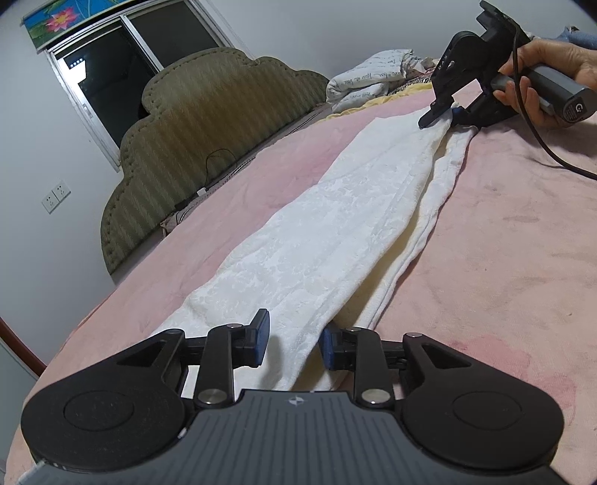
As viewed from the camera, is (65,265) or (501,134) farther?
(65,265)

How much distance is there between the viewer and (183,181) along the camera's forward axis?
5.607ft

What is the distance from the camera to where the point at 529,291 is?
11.0cm

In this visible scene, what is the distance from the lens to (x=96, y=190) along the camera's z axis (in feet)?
4.80

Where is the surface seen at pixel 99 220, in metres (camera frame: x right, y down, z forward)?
(-1.273, -0.205, 1.479)

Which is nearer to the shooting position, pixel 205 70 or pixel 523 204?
pixel 523 204

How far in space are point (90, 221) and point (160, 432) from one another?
1924 millimetres

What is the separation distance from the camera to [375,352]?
86 millimetres

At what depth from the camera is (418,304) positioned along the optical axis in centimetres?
15.4

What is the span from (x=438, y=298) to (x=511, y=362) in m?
0.06

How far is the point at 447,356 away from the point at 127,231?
73.63 inches

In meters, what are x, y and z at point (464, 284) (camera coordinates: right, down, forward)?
(0.100, 0.019, 0.144)

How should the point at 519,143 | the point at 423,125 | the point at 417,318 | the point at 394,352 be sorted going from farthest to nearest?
the point at 423,125 > the point at 519,143 > the point at 417,318 > the point at 394,352

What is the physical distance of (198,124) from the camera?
1702 mm

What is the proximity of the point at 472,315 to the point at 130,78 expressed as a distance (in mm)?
2403

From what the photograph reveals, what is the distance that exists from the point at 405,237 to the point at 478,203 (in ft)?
0.23

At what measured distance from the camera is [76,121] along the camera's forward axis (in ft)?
4.40

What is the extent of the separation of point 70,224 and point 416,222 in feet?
6.37

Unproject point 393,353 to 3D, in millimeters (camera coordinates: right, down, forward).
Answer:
(36, 37, 94)

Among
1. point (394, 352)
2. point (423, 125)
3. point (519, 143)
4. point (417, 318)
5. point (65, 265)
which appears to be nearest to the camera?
point (394, 352)

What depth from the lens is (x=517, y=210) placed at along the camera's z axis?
15.5cm

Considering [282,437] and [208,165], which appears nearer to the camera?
[282,437]

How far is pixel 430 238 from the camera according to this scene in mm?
192
